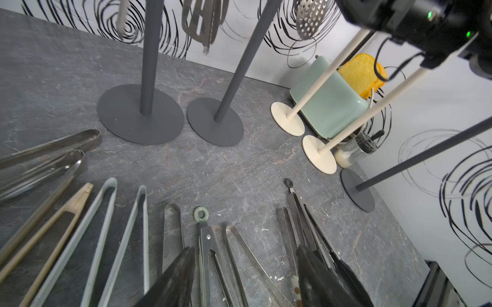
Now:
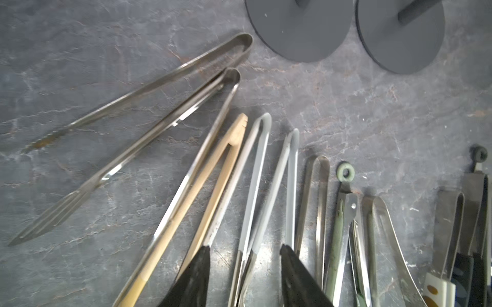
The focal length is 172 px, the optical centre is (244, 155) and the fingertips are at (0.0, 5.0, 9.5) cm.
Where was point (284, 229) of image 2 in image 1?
[140, 286]
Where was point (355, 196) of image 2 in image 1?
[209, 228]
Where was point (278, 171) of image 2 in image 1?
[127, 226]
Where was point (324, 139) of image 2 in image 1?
[178, 193]
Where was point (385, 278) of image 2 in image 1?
[263, 301]
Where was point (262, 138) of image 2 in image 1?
[110, 201]
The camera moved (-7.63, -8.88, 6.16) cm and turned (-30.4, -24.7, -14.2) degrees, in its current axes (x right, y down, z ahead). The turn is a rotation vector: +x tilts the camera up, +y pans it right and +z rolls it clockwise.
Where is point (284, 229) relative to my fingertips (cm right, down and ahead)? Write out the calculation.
Match in image 1: (140, 286)
Lens distortion: small
With the camera's turn undone = (140, 286) rotated by (30.4, 24.7, 14.2) degrees = (223, 155)
Parallax in y = 155 − 229 = -74 px
Pixels from centre = 155 − 155 = 0 px
Depth = (focal length × move down − pixels from centre × move ahead) ÷ parallax = (172 × (-8.88) − 0 × 6.16) ÷ (-74) = (-1527.36 − 0) ÷ (-74) = -1527.36 ÷ (-74) = 20.6 cm
Right of the camera ≈ 4.8 cm
Down from the camera ≈ 8.4 cm
Offset = (right, down, depth) − fingertips = (4.8, 8.4, 20.6) − (0.0, 5.0, 9.5) = (4.8, 3.4, 11.1) cm
Would the fingertips close on that exact spot? no
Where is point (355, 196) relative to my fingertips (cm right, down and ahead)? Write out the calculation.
Match in image 1: (209, 228)
Lens distortion: small
With the camera's turn undone = (209, 228) rotated by (30.4, 24.7, 14.2) degrees = (281, 131)
Parallax in x = 281 − 355 = -74 px
Pixels from centre = 281 − 244 = 37 px
Depth = (focal length × move right − pixels from centre × move ahead) ÷ parallax = (172 × (-7.63) − 37 × 6.16) ÷ (-74) = (-1312.36 − 227.92) ÷ (-74) = -1540.28 ÷ (-74) = 20.8 cm
Right of the camera ≈ 13.4 cm
Down from the camera ≈ 4.6 cm
Offset = (right, down, depth) − fingertips = (13.4, 4.6, 20.8) − (0.0, 5.0, 9.5) = (13.4, -0.4, 11.3) cm
Would the fingertips close on that exact spot? no
